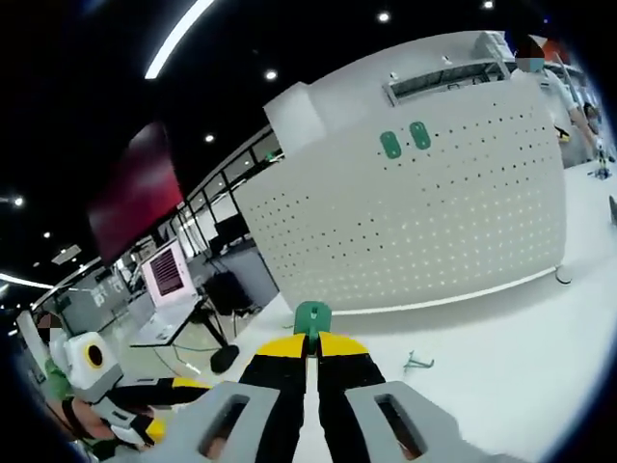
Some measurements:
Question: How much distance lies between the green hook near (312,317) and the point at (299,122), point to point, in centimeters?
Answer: 281.7

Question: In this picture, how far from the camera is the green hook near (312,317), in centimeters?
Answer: 12.9

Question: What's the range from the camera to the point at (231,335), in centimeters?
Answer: 198.2

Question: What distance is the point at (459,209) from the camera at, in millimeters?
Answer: 267

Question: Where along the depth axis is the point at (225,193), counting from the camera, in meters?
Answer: 4.528

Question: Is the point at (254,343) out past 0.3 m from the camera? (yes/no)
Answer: Yes.

